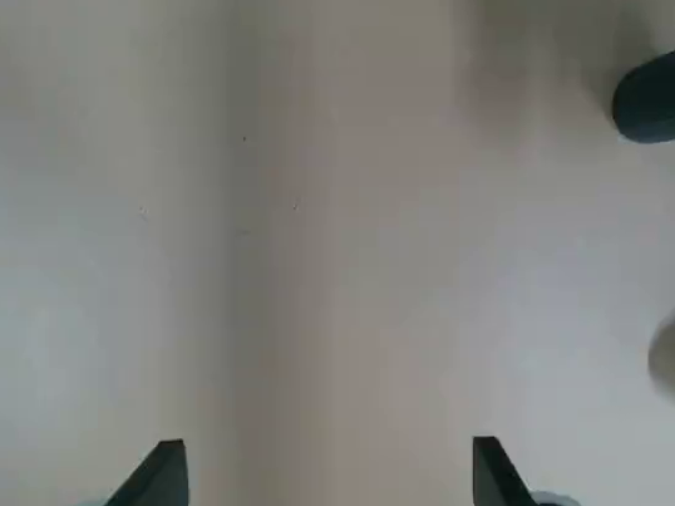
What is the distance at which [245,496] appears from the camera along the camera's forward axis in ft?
2.168

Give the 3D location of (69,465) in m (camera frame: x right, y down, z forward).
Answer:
(-0.362, 0.288, 0.661)

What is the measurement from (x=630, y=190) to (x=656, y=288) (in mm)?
137

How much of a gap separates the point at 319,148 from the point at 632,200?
1.340 ft

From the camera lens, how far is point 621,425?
2.106 ft

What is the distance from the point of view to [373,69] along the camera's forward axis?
59.9 centimetres

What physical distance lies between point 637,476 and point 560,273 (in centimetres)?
31.9

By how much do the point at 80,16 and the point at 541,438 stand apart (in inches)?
31.31

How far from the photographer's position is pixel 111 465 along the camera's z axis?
660 millimetres

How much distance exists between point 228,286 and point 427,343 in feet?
0.883

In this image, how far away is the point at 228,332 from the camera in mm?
639

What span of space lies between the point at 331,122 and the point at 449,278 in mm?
247

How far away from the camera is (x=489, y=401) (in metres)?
0.640

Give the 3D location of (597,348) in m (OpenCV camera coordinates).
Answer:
(0.350, 0.128, 0.631)

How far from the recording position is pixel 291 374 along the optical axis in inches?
25.33

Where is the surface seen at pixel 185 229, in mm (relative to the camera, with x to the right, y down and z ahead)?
(-192, -30, 626)

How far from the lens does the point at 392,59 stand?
1.958 feet

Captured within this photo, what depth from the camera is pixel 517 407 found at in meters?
0.641
